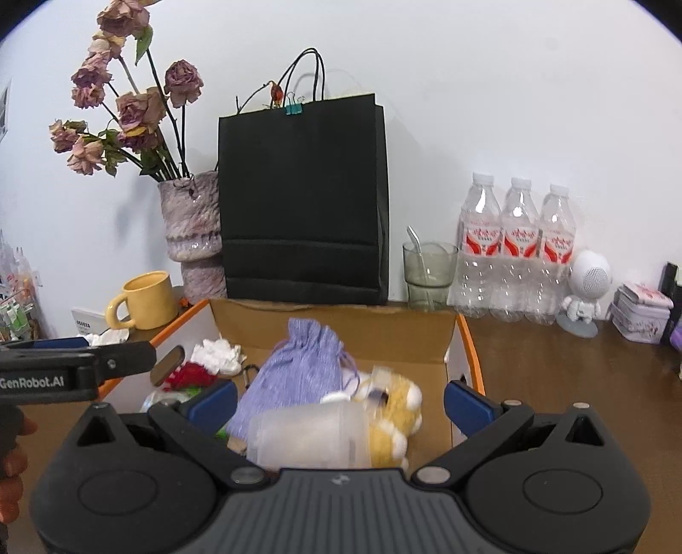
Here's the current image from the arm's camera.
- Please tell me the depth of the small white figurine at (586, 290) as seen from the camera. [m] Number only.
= 0.390
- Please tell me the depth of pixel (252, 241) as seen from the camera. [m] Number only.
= 0.467
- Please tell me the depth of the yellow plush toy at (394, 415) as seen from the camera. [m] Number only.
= 0.237
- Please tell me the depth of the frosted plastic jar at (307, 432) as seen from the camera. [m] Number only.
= 0.204
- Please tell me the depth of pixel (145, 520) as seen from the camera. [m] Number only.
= 0.036
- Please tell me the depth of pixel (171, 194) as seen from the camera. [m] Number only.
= 0.452
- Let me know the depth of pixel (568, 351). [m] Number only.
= 0.379
